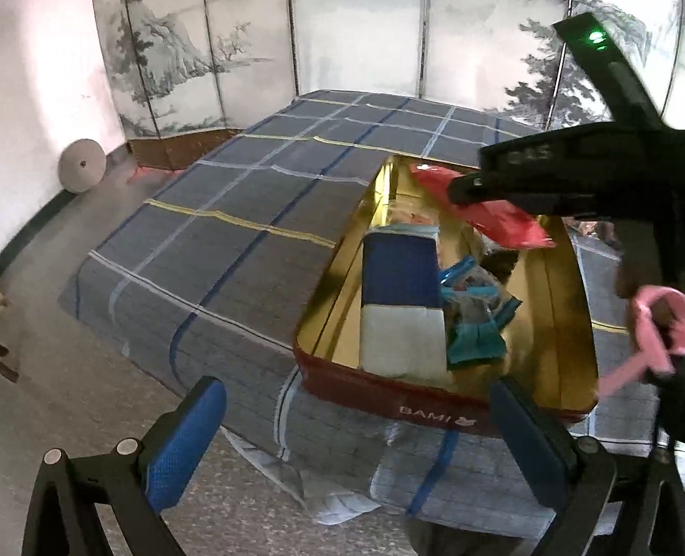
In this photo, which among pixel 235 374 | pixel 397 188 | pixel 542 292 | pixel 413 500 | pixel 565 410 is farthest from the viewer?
pixel 397 188

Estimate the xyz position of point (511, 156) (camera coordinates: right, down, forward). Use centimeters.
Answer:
(7.5, -5.5, 11.8)

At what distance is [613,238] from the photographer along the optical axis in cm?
27.1

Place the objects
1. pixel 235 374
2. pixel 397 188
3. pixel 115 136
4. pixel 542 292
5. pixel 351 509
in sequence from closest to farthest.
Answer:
pixel 235 374, pixel 542 292, pixel 397 188, pixel 351 509, pixel 115 136

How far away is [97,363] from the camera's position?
2.903ft

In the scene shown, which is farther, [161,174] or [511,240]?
[161,174]

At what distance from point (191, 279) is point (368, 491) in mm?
225

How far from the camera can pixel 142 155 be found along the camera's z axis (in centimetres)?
173.0

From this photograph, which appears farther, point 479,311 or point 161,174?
point 161,174

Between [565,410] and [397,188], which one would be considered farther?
[397,188]

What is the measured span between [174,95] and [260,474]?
1781 mm

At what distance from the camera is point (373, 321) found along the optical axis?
0.635ft

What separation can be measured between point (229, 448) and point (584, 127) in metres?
0.909

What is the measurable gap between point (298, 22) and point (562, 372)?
1325mm

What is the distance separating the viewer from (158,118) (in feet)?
4.737

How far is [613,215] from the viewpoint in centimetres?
10.0

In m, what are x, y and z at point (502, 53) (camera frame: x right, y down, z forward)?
(0.529, -0.776, 0.764)

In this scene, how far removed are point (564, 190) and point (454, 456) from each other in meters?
0.154

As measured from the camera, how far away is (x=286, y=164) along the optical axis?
404 millimetres

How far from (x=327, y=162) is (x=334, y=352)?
281 millimetres

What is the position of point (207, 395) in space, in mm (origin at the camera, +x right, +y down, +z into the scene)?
(-45, 38, 91)

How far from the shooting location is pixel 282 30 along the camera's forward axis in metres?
0.947

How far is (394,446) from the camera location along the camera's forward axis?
0.538ft
